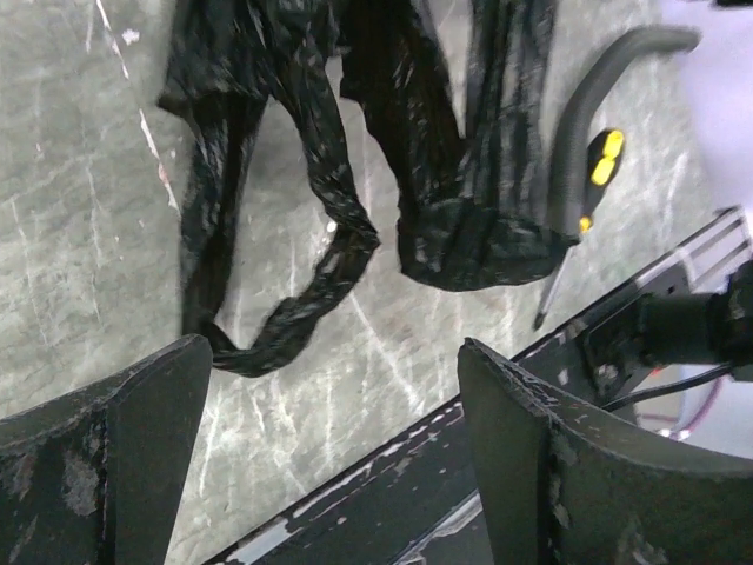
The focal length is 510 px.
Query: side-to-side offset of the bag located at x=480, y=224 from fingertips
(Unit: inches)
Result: right 1.8 inches
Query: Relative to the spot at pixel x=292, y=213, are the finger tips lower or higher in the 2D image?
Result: lower
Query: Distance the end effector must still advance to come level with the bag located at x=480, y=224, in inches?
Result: ~1.3 inches
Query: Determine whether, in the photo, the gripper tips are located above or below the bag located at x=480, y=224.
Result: below
